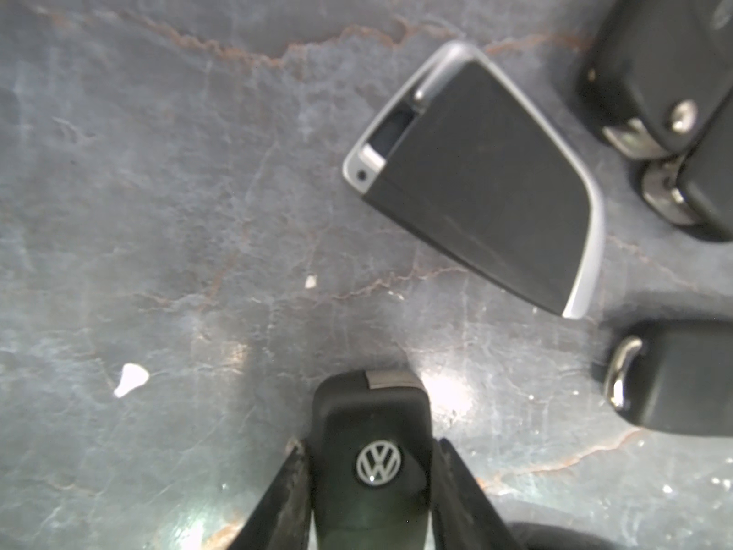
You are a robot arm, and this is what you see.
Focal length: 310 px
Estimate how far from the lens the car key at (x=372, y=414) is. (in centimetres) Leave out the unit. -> 7.9
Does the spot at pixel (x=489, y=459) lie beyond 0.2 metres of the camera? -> No
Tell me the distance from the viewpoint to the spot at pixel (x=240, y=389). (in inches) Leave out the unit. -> 3.5
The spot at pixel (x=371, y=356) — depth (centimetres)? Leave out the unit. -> 9.2
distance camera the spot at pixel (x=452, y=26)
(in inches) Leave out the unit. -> 3.1
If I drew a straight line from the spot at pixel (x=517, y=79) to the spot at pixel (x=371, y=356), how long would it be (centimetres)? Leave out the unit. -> 8.3
